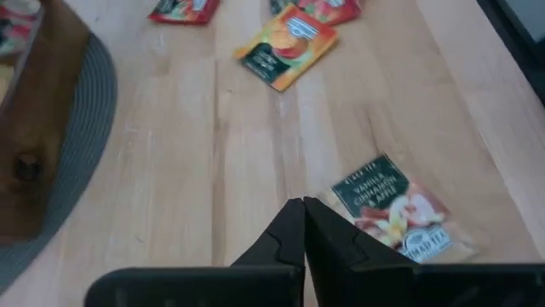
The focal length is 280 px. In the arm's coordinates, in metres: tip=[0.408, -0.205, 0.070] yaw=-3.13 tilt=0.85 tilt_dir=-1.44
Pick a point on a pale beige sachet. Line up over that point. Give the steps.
Pale beige sachet: pixel (396, 219)
Spot straight below the gripper: (307, 241)
Error right in the picture ~ 0.053 m
Error up in the picture ~ 0.009 m
Picture right, in the arm's axes = (cos(yaw), sin(yaw)) = (cos(-3.13), sin(-3.13)) = (-1.000, -0.012)
Picture up, in the arm's axes = (-sin(yaw), cos(yaw)) = (0.012, -1.000)
Move = error right * picture right + error up * picture up = 0.053 * (-1.000, -0.012) + 0.009 * (0.012, -1.000) = (-0.053, -0.010) m
Target = tip + move = (0.408, -0.205) + (-0.053, -0.010) = (0.355, -0.215) m
Distance to move = sqrt((-0.053)**2 + (-0.010)**2) = 0.054 m
Lined up already (within 0.02 m)? 0.054 >= 0.02, so no
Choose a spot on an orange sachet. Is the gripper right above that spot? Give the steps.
Orange sachet: pixel (288, 51)
Spot straight below the gripper: (307, 241)
Error right in the picture ~ -0.007 m
Error up in the picture ~ 0.158 m
Picture right, in the arm's axes = (cos(yaw), sin(yaw)) = (cos(-3.13), sin(-3.13)) = (-1.000, -0.012)
Picture up, in the arm's axes = (-sin(yaw), cos(yaw)) = (0.012, -1.000)
Move = error right * picture right + error up * picture up = -0.007 * (-1.000, -0.012) + 0.158 * (0.012, -1.000) = (0.009, -0.158) m
Target = tip + move = (0.408, -0.205) + (0.009, -0.158) = (0.417, -0.363) m
Distance to move = sqrt(0.009**2 + (-0.158)**2) = 0.158 m
Lined up (within 0.02 m)? 0.158 >= 0.02, so no
